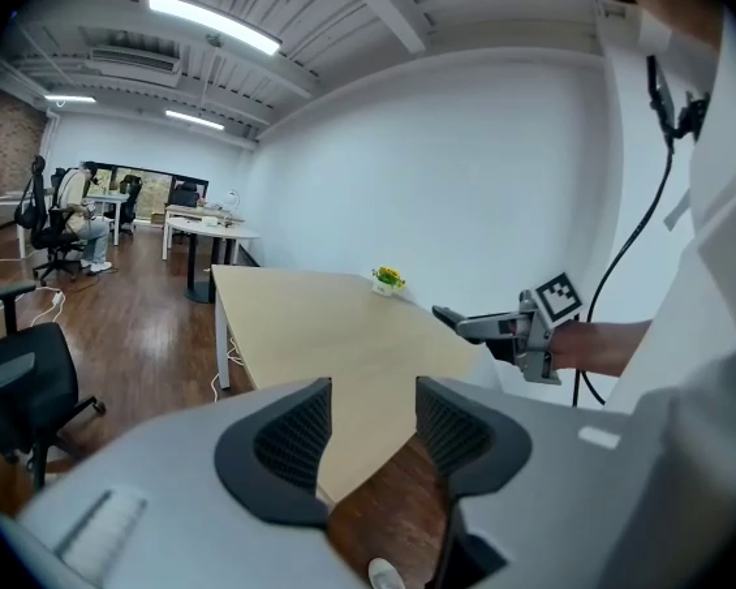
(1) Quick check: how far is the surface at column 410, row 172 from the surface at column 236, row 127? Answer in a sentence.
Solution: The segment joining the surface at column 410, row 172 and the surface at column 236, row 127 has a length of 648 cm.
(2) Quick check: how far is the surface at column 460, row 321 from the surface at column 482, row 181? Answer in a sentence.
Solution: The segment joining the surface at column 460, row 321 and the surface at column 482, row 181 has a length of 105 cm.
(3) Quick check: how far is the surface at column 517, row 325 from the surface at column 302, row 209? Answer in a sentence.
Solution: The segment joining the surface at column 517, row 325 and the surface at column 302, row 209 has a length of 245 cm.
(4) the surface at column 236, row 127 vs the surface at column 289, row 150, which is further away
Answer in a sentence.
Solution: Depth comparison of the surface at column 236, row 127 and the surface at column 289, row 150: the farther is the surface at column 236, row 127.
